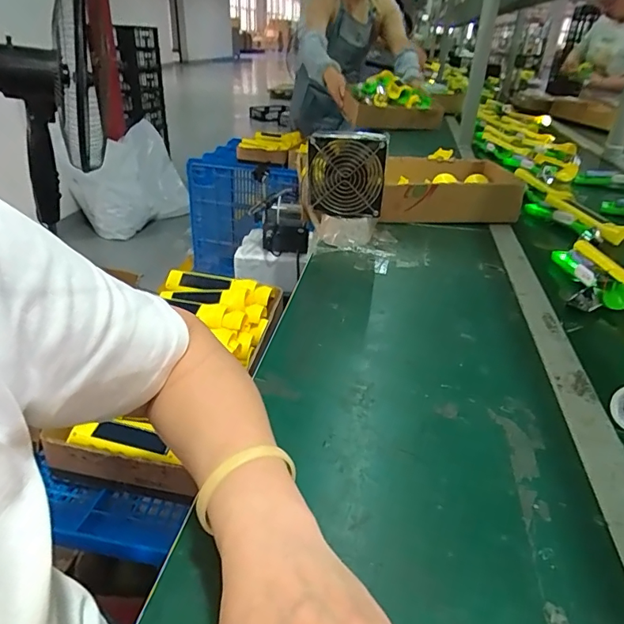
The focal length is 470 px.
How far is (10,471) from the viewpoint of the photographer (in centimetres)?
21.4

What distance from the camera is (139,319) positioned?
0.301m

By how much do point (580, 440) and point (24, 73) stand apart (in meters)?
1.253

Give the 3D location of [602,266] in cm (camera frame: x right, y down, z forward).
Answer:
(40.6, -6.3, 66.2)

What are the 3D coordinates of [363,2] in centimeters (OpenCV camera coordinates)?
(20.3, -121.6, 183.4)

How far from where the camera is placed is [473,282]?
2.228 feet

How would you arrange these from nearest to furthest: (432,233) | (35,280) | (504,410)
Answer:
(35,280), (504,410), (432,233)

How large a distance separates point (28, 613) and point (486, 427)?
362mm

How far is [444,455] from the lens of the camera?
0.400 meters

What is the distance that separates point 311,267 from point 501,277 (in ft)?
0.918

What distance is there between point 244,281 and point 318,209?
188mm

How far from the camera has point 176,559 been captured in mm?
314

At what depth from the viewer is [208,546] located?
0.324m

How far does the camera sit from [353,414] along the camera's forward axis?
0.441 m

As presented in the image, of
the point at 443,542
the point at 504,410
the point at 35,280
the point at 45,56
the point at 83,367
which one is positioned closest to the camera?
the point at 35,280

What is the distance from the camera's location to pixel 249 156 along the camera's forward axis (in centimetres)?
196.6

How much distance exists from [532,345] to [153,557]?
1.567 feet

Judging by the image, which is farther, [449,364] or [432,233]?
[432,233]

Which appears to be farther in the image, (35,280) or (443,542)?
(443,542)

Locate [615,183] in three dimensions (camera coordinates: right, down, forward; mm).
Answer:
(753, -318, 1169)

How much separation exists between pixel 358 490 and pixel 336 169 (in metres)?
0.509

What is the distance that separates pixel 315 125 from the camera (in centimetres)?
226.5

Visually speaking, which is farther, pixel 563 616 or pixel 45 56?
pixel 45 56
